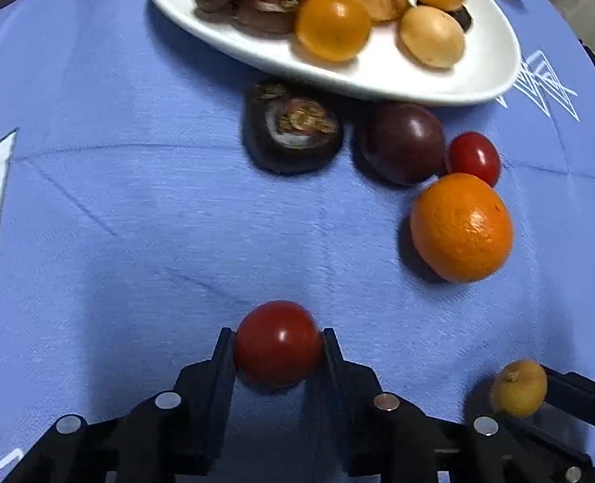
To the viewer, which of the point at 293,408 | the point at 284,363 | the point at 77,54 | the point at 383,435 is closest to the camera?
the point at 383,435

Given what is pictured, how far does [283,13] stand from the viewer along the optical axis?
14.6cm

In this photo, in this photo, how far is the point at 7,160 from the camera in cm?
12.7

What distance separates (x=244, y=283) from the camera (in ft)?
0.438

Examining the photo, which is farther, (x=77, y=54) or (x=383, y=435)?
(x=77, y=54)

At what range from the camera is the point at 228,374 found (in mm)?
99

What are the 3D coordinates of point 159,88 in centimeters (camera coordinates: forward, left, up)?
(15.1, 7.0, 8.0)

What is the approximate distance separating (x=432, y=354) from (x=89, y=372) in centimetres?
15.2

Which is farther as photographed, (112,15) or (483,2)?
(483,2)

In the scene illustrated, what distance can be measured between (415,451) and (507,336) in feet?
0.411

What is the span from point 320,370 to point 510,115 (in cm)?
21.7

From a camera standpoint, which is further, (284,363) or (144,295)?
(144,295)

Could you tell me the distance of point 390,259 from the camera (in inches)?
5.80

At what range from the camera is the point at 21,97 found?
13.7cm

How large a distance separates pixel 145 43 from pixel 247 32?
0.198ft

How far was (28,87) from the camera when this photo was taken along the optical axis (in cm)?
14.0

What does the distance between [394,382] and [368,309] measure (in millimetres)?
35

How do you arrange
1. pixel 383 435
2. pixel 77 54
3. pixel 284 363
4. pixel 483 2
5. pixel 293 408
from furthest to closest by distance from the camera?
pixel 483 2
pixel 77 54
pixel 293 408
pixel 284 363
pixel 383 435

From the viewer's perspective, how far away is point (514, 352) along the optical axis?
14.8 centimetres

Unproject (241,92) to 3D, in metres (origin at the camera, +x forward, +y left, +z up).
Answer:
(0.157, 0.027, 0.075)

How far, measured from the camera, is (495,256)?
0.398ft

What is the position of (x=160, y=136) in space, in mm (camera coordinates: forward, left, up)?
(144, 64, 50)

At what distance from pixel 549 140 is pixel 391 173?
0.175 meters
